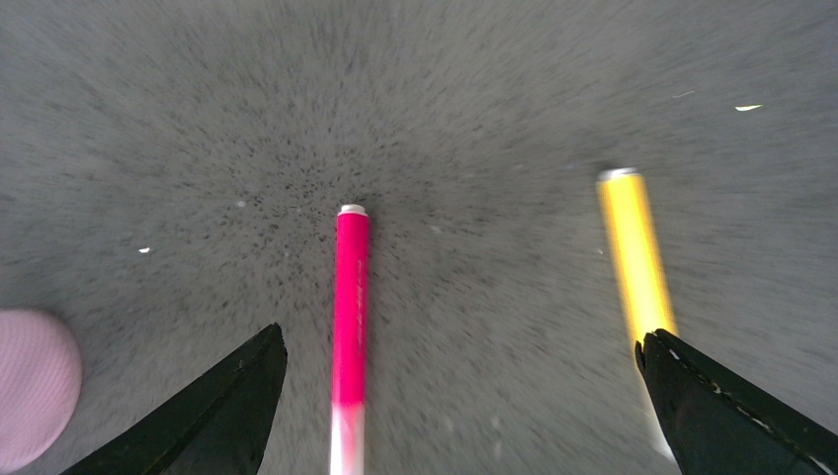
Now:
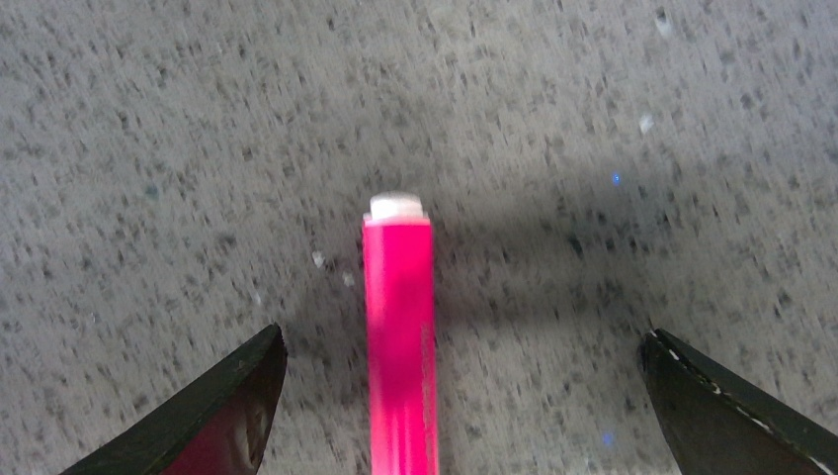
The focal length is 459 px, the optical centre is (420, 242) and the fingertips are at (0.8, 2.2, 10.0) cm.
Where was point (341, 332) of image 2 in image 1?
[325, 268]
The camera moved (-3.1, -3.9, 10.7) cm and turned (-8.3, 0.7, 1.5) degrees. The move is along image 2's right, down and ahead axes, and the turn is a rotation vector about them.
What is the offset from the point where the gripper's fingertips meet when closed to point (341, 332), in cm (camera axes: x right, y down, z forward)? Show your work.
Same point in image 1: (325, 268)
Lens distortion: small
Corrected for the turn = (325, 268) rotated by (8.3, -0.7, -1.5) degrees = (319, 204)
Shift in y = 204 - 332 = -128 px
Pixels from centre = 204 - 242 = -38 px
Depth = (focal length · move down - pixels from centre · move ahead) / shift = (459 · (-3.9) - (-38) · 10.7) / (-128) = (-1790.1 - (-406.6)) / (-128) = -1383.5 / (-128) = 10.8 cm
Right of the camera = (x - centre x) · depth / focal length = (341 - 420) · 10.8 / 459 = -1.9 cm
Down from the camera = (y - centre y) · depth / focal length = (332 - 242) · 10.8 / 459 = 2.1 cm
From the fingertips = (right, down, depth) - fingertips = (-1.9, 2.1, 10.8) - (0.8, 2.2, 10.0) = (-2.7, -0.1, 0.8) cm
Between the fingers? maybe
